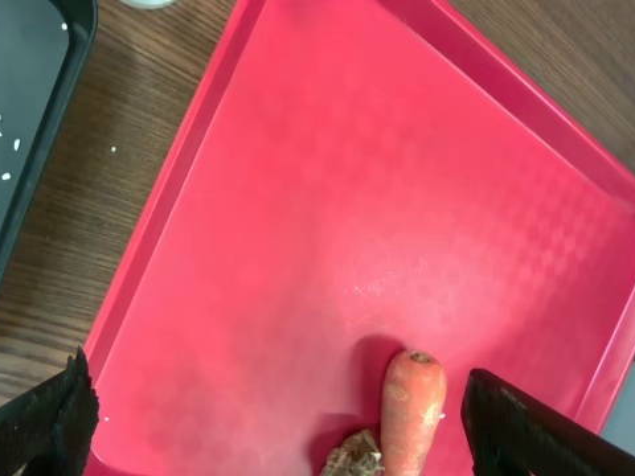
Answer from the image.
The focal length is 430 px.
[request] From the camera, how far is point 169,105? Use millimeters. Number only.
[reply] 186
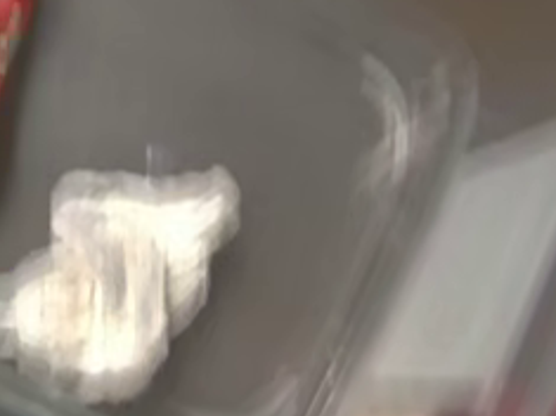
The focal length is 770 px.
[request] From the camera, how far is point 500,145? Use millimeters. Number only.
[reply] 276
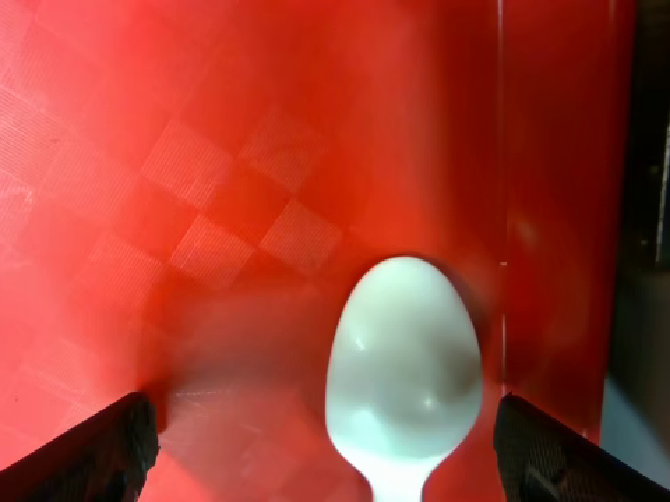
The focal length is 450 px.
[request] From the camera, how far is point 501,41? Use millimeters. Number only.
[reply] 82
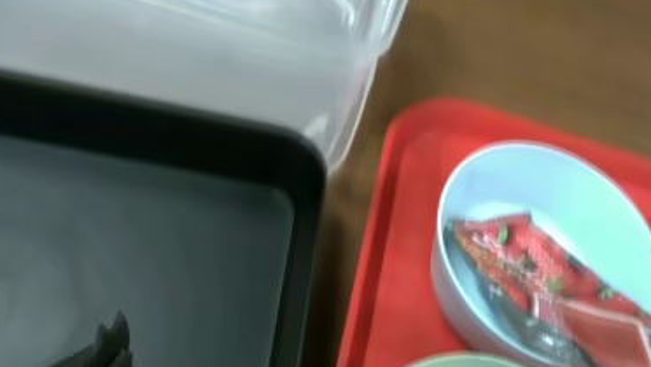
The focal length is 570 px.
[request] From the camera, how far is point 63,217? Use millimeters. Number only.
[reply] 285
